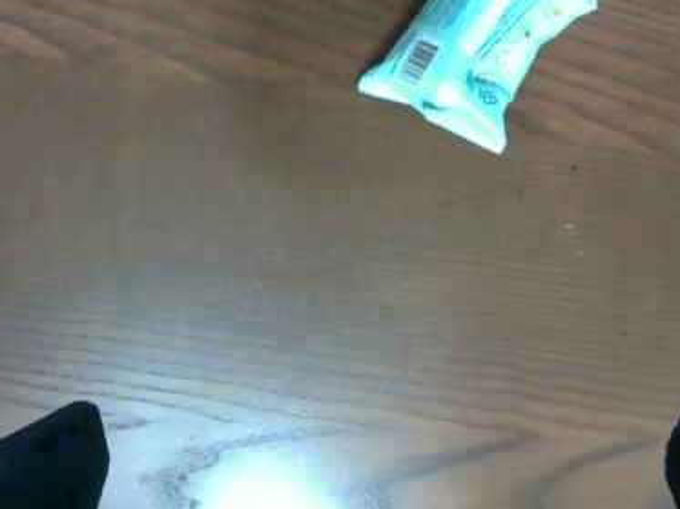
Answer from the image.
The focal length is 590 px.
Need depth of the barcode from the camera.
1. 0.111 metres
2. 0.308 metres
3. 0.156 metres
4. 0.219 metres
2
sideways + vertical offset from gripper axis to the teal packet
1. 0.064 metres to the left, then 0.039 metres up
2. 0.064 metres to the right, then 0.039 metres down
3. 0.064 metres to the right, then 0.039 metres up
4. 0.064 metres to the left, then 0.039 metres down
3
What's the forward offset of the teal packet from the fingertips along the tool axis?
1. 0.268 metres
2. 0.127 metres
1
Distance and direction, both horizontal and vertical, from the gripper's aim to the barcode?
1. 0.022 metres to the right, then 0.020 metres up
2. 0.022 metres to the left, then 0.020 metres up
1
